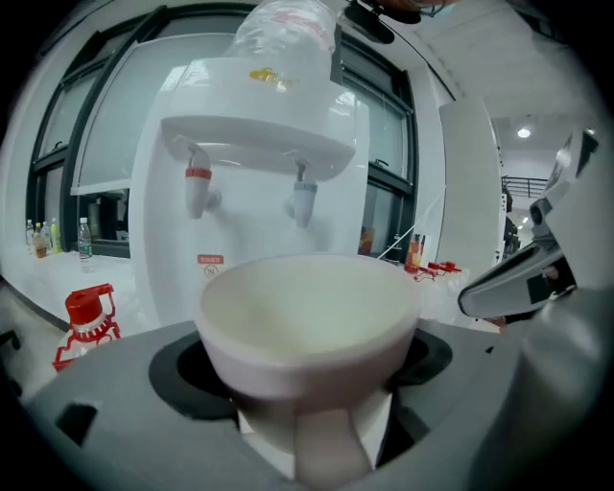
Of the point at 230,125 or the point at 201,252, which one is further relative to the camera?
the point at 201,252

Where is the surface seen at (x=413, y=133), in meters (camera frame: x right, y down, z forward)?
(0.958, -1.005, 0.930)

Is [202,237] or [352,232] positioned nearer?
[202,237]

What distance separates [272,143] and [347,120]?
10.4cm

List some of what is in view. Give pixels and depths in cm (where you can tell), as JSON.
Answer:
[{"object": "red tap", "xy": [198, 187], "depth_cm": 10.6}, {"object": "cup", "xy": [307, 321]}, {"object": "white water dispenser", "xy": [251, 144]}, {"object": "grey-blue tap", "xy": [302, 196]}]

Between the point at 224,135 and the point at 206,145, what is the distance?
0.023m

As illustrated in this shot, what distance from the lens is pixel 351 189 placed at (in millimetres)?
182

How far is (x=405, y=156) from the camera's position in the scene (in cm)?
100.2

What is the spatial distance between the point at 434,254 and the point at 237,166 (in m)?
1.272

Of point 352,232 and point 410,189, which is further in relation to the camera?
point 410,189

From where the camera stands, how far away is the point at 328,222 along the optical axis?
19.5 centimetres

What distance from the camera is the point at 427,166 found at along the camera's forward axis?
2.934ft

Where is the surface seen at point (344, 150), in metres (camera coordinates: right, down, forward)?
(0.049, -0.121, 0.162)

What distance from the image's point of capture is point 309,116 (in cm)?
13.4

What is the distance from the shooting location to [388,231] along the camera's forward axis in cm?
125.4

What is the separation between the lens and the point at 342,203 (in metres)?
0.188

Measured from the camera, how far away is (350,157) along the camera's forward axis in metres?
0.169

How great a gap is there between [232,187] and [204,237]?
6.7 centimetres
